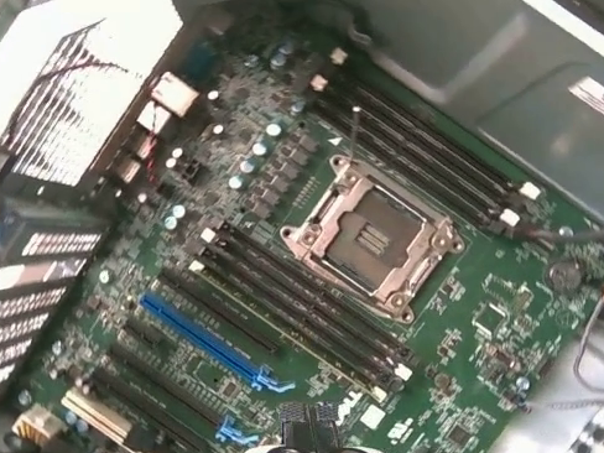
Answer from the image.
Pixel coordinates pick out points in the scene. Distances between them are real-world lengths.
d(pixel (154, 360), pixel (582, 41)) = 11 in
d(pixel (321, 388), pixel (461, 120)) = 8 in
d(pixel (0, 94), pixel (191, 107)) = 5 in
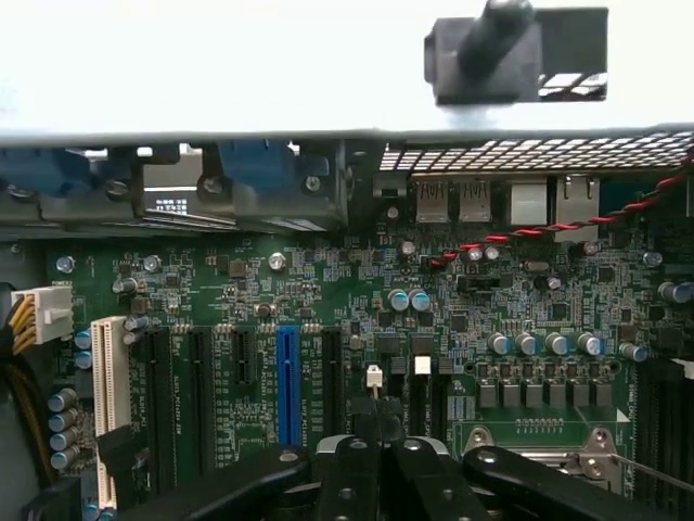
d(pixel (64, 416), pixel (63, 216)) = 6 in
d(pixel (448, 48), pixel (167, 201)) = 3 in
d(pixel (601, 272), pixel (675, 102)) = 7 in
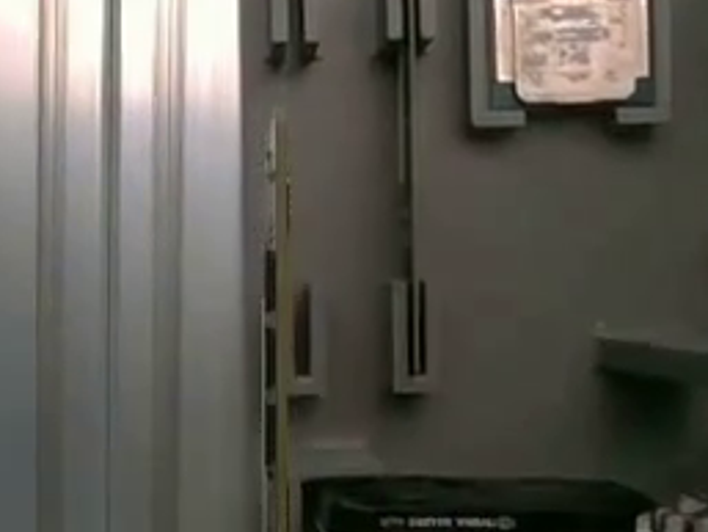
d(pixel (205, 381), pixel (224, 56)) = 4 in
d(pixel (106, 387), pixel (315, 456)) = 3 in
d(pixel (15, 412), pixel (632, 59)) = 9 in
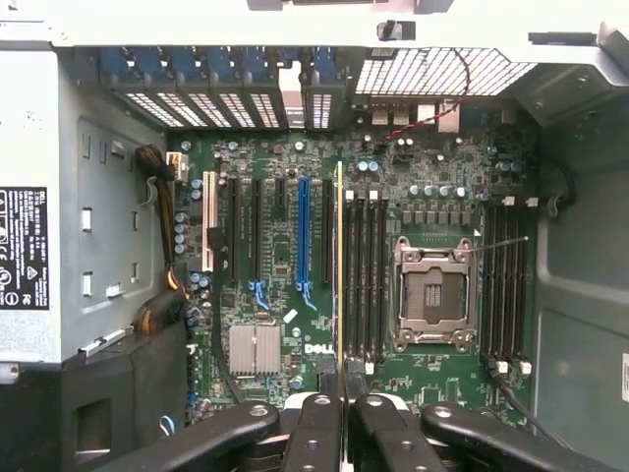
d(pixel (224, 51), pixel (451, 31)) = 5 in
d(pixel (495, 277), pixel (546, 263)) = 2 in
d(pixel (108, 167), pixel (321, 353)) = 9 in
